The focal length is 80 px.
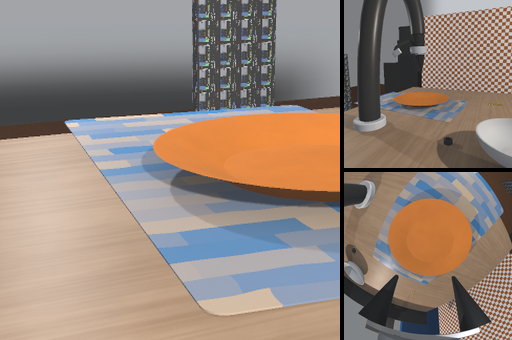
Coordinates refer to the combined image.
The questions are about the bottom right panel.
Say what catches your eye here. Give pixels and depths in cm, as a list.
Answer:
- nut [354,250]: 23.0 cm
- bowl [353,272]: 31.5 cm
- plate [430,237]: 20.8 cm

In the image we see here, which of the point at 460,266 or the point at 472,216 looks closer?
the point at 472,216

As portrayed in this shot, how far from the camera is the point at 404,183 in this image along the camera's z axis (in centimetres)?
12.8

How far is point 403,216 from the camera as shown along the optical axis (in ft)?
0.54

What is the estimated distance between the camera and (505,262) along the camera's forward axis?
0.34m

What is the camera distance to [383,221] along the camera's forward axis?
18.5 cm

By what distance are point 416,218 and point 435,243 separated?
0.09 metres

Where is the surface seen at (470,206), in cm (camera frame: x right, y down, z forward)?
(11.2, -13.4, 15.4)

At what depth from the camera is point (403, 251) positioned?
22.9cm

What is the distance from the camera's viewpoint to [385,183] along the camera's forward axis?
0.392 ft

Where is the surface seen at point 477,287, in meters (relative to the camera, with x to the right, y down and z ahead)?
(0.378, 0.240, 0.476)

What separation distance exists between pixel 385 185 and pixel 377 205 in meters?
0.06

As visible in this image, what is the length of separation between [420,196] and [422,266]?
212 millimetres

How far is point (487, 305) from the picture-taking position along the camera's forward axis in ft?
1.06

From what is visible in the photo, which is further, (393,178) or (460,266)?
(460,266)

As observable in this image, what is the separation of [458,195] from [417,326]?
5.539ft

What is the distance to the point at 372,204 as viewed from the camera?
0.15 metres

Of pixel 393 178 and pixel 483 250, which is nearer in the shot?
pixel 393 178
